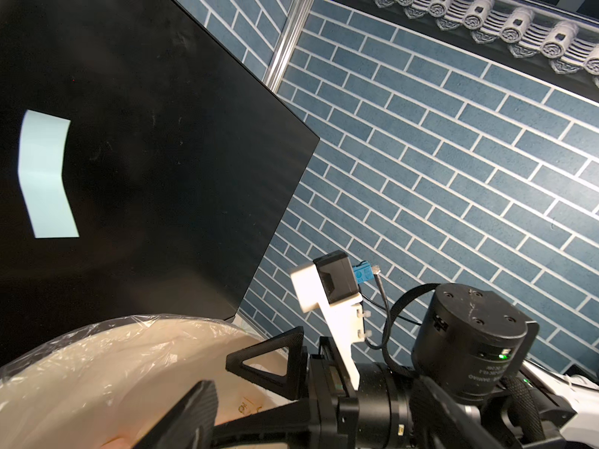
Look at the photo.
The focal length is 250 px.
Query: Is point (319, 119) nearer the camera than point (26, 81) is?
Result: No.
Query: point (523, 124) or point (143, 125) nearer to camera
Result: Point (143, 125).
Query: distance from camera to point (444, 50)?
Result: 551 mm.
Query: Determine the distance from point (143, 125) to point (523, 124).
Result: 652 mm.
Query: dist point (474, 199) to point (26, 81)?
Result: 659 mm.
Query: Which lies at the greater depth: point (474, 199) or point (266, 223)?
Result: Point (474, 199).
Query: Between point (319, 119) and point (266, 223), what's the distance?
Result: 391 mm.
